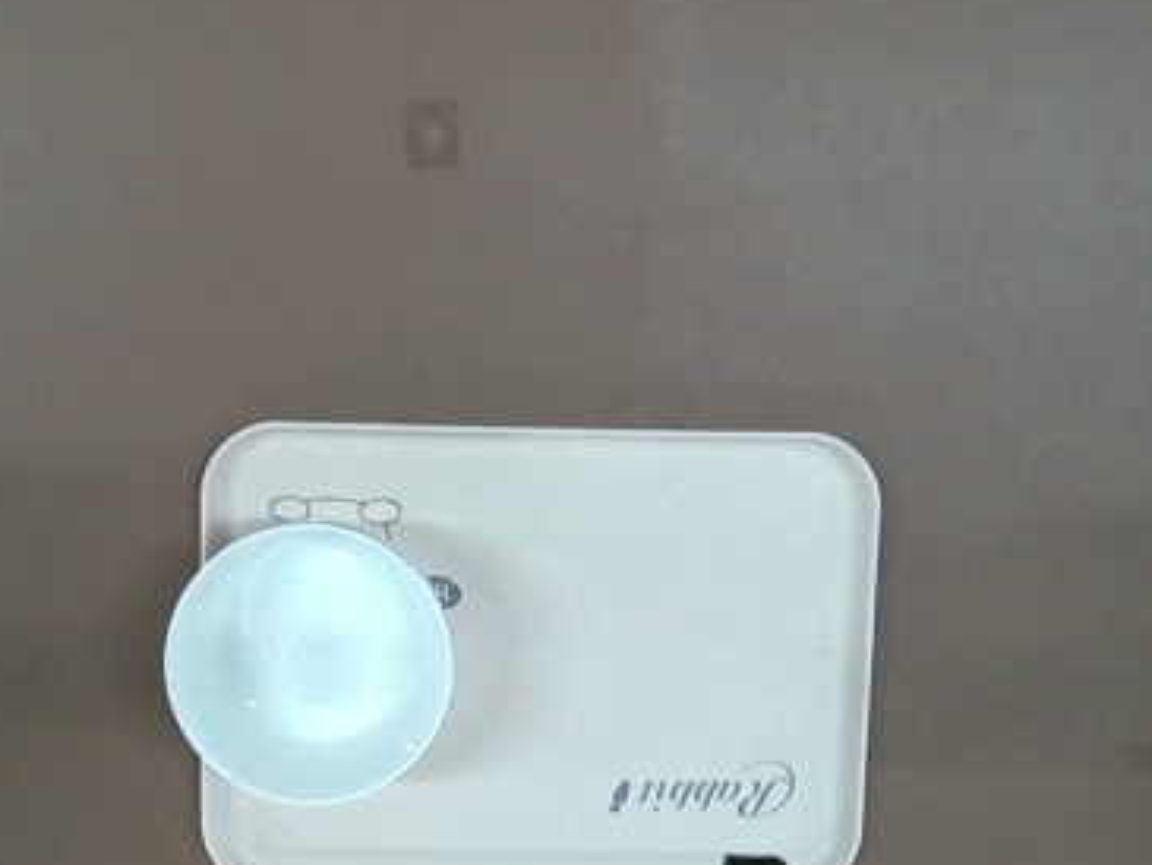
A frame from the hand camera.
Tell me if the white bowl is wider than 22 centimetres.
No
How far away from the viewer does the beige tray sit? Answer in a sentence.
Relative to the camera, the beige tray sits at a depth of 56.4 centimetres.
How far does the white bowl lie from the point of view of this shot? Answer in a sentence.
The range from the camera to the white bowl is 54.9 centimetres.
